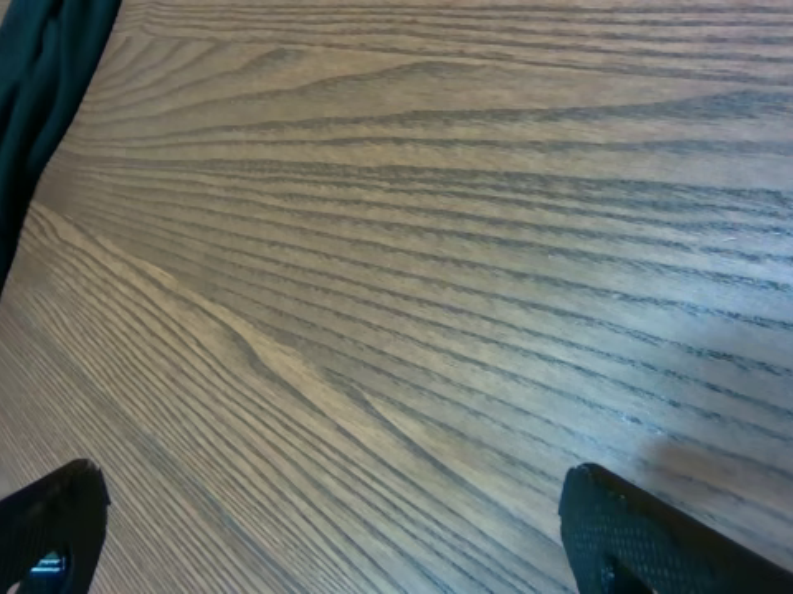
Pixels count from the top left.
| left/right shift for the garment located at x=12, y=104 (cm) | left 22.4 |
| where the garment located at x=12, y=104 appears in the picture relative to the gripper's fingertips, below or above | above |
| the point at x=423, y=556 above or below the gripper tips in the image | below |
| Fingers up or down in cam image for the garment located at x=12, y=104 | up |
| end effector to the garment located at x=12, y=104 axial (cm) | 31.6 |
